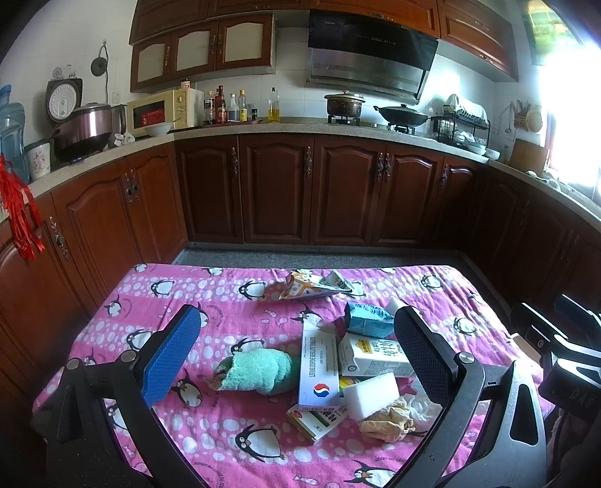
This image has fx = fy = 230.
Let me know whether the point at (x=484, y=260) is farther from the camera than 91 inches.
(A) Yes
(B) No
(B) No
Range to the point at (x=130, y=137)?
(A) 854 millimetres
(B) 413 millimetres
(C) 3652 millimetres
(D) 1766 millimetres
(A) 854 millimetres
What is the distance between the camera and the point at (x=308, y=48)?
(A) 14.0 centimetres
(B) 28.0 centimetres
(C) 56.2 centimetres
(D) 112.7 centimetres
(D) 112.7 centimetres
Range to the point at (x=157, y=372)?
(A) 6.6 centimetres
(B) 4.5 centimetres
(A) 6.6 centimetres
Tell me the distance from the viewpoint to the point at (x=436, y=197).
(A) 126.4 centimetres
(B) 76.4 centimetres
(A) 126.4 centimetres
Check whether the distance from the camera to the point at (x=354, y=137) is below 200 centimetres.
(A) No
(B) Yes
(B) Yes
